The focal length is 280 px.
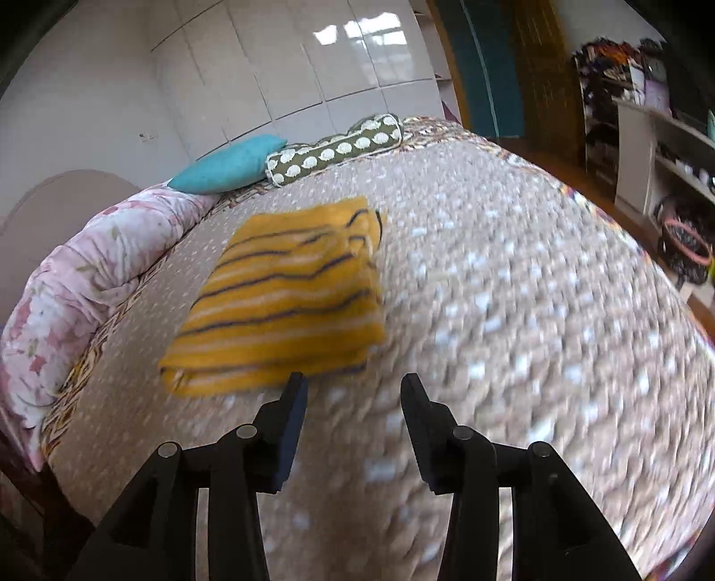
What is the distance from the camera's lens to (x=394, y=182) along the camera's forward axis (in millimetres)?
473

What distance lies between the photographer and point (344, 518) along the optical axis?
4.92 inches

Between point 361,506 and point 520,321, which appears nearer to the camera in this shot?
point 361,506

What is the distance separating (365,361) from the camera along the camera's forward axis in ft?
0.670

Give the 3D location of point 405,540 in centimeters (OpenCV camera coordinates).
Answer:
(2.8, 12.5, 10.6)

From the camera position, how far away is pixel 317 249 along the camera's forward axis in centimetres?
24.3

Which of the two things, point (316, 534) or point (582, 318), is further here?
point (582, 318)

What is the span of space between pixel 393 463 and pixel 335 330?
92 millimetres

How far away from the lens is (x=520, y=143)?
7.289ft

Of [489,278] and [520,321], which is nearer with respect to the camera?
[520,321]

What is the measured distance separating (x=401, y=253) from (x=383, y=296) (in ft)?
0.221

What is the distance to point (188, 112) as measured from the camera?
5.220 ft

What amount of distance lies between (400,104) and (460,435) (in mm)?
2302

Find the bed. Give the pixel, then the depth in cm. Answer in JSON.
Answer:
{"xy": [513, 313], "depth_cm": 19.0}

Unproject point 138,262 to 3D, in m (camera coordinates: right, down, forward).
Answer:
(-0.615, -0.130, 0.601)

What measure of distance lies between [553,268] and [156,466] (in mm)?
298

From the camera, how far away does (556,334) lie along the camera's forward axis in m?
0.161

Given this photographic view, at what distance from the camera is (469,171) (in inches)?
16.48
